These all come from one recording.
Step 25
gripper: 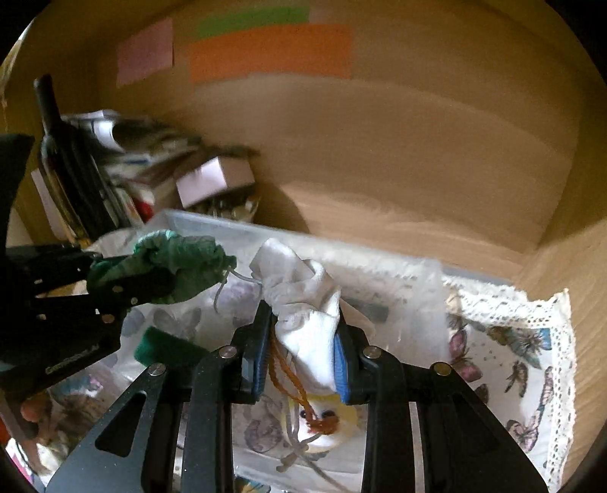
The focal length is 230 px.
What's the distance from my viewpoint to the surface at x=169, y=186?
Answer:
approx. 24.4 centimeters
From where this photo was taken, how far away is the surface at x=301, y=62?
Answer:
approx. 19.0 centimeters
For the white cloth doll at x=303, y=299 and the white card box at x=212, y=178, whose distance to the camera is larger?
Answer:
the white card box
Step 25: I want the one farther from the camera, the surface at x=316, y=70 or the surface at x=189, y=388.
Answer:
the surface at x=316, y=70
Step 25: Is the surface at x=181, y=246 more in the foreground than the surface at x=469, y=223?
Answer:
yes
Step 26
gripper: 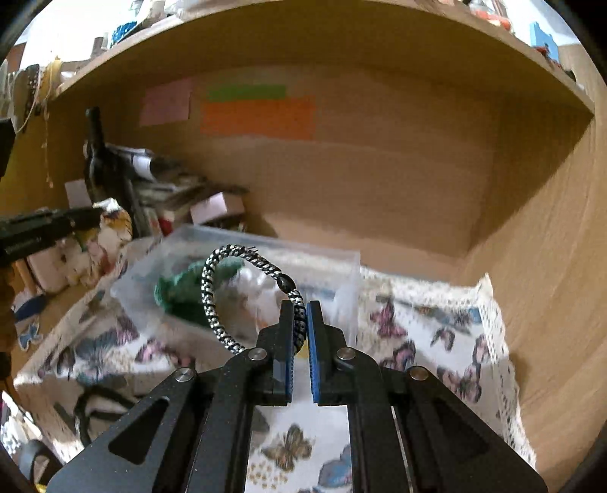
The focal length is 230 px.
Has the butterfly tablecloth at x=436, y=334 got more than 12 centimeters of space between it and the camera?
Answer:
yes
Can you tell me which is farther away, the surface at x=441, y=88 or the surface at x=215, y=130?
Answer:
the surface at x=215, y=130
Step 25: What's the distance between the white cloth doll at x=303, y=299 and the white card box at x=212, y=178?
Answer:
approx. 18.7 centimeters
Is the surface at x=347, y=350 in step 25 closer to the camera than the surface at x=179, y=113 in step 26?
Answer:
yes
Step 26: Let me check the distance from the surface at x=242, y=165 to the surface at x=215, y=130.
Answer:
approx. 8.5 centimeters
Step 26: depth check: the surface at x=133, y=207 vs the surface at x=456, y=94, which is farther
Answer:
the surface at x=133, y=207
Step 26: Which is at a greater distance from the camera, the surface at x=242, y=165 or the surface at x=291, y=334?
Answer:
the surface at x=242, y=165
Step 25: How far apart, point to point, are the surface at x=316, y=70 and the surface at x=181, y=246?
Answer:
approx. 21.7 centimeters
